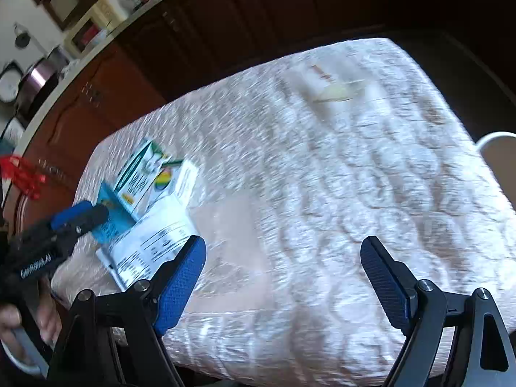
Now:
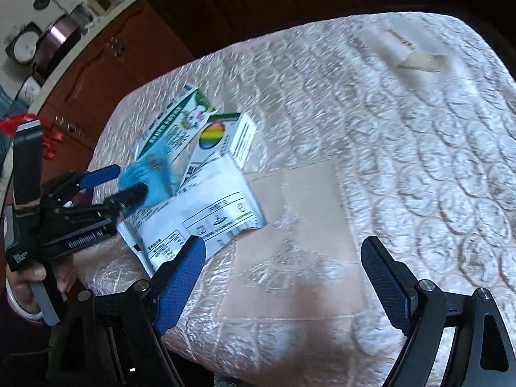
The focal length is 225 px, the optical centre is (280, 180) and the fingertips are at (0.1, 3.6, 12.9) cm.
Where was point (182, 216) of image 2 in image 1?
[140, 241]
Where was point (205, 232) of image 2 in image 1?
[157, 252]
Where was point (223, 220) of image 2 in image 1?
[168, 242]
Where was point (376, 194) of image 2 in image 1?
[283, 216]
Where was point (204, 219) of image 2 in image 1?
[155, 242]
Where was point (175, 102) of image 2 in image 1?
[136, 152]
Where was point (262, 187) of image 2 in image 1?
[201, 218]
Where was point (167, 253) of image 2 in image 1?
[132, 268]
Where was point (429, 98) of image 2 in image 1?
[337, 126]
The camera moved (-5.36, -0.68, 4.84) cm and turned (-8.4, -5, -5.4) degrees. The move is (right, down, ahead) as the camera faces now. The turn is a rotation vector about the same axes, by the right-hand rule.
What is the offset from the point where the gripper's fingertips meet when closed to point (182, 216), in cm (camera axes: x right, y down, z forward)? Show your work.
Same point in image 1: (140, 241)
Lens distortion: too large to triangulate
Depth ≈ 15.4 cm
Right of the camera ≈ -7.3 cm
Down from the camera ≈ 2.7 cm
Offset = (right, down, depth) - fingertips = (-7.3, 2.7, 15.4) - (0.1, 3.6, 12.9) = (-7.4, -0.9, 2.5) cm
Is that point where the fingertips would close? no
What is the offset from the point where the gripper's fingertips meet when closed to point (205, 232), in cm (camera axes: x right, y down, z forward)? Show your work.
Same point in image 1: (157, 252)
Lens distortion: too large to triangulate
Depth ≈ 16.1 cm
Right of the camera ≈ -5.7 cm
Down from the camera ≈ 4.0 cm
Offset = (right, down, depth) - fingertips = (-5.7, 4.0, 16.1) - (0.1, 3.6, 12.9) = (-5.8, 0.4, 3.2) cm
Is that point where the fingertips would close? no
